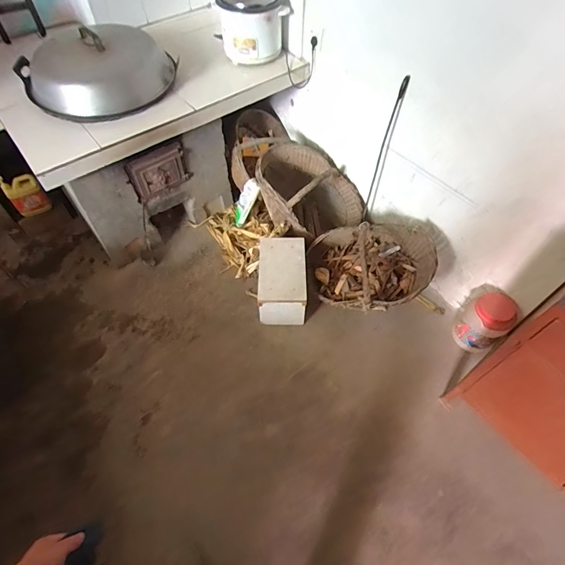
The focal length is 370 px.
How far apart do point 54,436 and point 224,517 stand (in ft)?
2.58

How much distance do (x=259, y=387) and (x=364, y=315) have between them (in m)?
0.59

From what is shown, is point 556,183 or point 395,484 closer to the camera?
point 556,183

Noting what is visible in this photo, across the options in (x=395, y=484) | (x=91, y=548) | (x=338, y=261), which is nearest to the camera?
(x=91, y=548)

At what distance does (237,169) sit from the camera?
2195mm

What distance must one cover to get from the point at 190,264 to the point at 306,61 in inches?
46.73

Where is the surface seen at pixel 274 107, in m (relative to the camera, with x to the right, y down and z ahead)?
(-0.045, -0.991, 2.115)

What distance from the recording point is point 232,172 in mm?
2187

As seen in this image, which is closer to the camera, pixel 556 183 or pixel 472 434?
pixel 556 183

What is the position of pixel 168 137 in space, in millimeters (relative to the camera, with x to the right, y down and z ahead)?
(-495, -627, 1621)

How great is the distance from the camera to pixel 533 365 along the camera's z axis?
1100 millimetres

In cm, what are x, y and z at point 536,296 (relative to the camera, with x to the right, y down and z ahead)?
(95.8, 5.4, 140.9)

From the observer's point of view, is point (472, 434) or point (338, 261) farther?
point (338, 261)

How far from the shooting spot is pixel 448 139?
148.2cm

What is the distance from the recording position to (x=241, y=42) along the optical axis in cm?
169.1

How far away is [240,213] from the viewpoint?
6.745 ft

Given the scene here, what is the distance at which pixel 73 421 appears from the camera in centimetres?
158.1

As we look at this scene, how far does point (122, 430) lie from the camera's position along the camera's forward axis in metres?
1.56

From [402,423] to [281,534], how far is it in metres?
0.63

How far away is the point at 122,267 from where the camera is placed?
212.0cm

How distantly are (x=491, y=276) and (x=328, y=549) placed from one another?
4.105 feet

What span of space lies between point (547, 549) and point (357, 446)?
696 mm

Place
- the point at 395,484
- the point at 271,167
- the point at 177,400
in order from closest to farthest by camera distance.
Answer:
the point at 395,484 → the point at 177,400 → the point at 271,167
